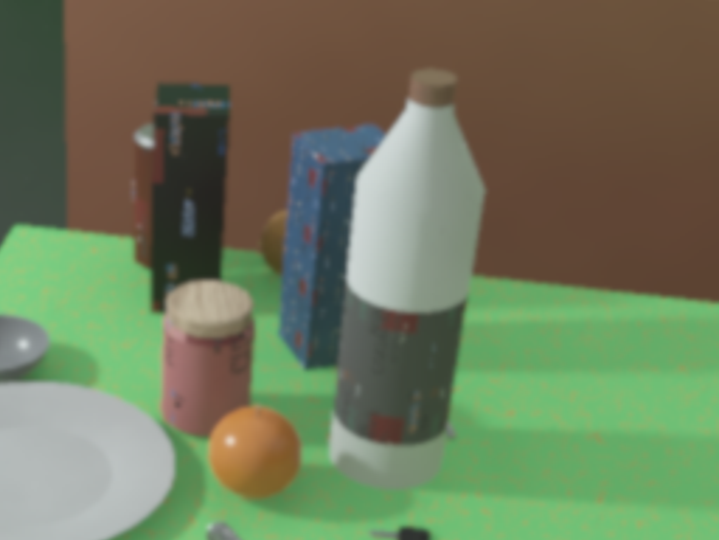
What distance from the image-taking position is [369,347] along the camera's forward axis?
3.457 feet

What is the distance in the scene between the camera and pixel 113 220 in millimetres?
1705

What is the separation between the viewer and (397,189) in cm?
99.9

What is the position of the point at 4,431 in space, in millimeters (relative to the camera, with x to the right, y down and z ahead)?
(-279, 126, 1112)

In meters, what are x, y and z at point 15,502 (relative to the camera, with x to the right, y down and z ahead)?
(-0.252, 0.170, 1.034)

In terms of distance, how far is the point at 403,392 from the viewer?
1063 millimetres

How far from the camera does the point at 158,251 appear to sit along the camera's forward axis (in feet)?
4.186

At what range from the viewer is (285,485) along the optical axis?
3.471 feet

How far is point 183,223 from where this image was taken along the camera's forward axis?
1265mm

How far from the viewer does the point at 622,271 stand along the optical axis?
1.684 meters

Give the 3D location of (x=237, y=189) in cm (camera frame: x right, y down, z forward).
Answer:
(-14.0, -9.3, 167.4)

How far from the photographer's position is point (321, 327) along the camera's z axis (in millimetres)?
1227
